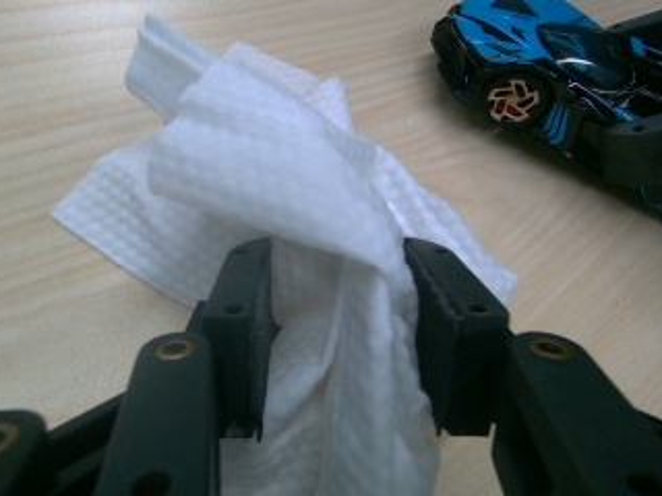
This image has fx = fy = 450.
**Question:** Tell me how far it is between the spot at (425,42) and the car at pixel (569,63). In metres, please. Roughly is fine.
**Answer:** roughly 0.06 metres

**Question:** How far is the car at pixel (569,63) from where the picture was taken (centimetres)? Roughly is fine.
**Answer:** Roughly 16 centimetres from the viewpoint.

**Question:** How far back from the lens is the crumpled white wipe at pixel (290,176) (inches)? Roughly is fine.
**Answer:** Depth: 3 inches.

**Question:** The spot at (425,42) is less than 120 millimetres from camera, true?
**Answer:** No.

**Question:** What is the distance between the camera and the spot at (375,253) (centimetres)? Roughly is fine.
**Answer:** It's 7 centimetres away.

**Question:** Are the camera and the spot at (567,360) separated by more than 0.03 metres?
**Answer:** Yes.

